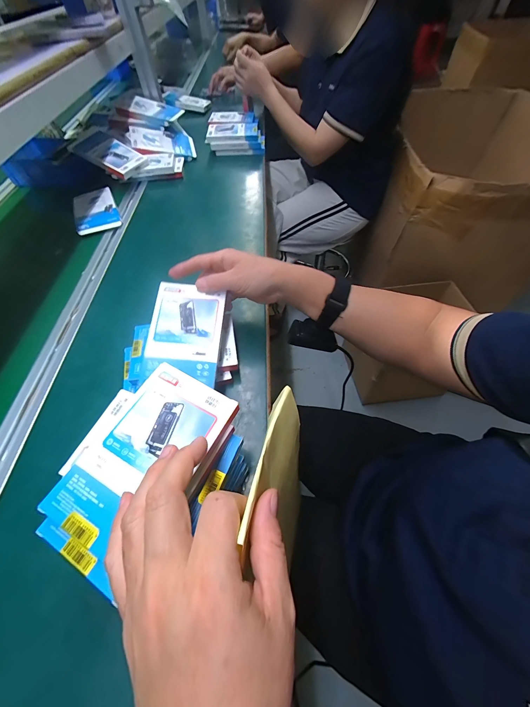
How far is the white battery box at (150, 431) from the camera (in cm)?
22.5
